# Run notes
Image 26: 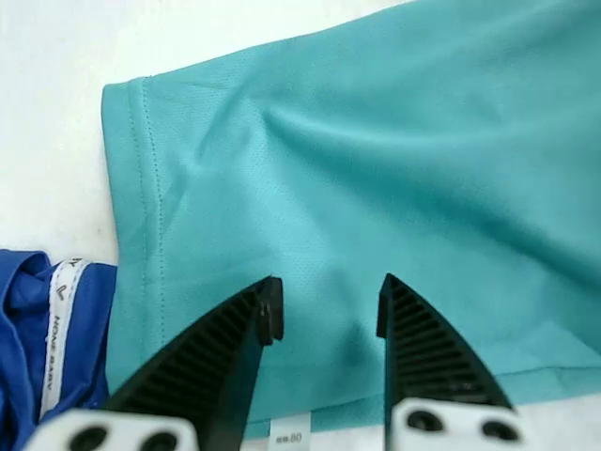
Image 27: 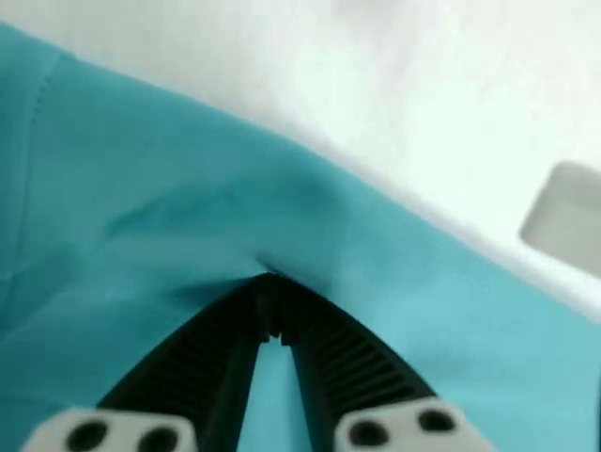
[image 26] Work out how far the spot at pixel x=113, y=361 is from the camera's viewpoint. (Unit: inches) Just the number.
6.0
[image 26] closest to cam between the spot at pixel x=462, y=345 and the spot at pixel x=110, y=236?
spot at pixel x=462, y=345
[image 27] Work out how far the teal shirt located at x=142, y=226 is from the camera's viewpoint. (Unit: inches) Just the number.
5.1
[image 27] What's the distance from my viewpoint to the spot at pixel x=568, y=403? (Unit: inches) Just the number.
6.0
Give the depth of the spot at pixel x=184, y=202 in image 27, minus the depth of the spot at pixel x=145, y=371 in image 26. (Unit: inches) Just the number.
1.6
